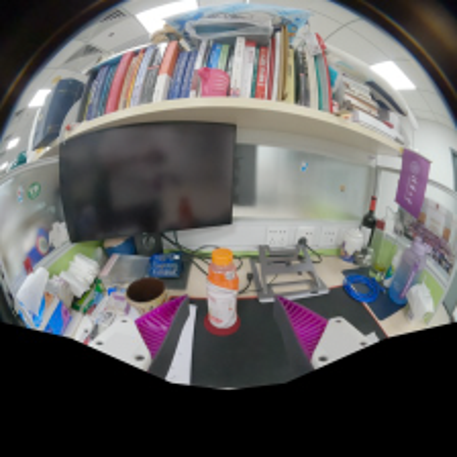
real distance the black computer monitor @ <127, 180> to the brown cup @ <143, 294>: 30.3 centimeters
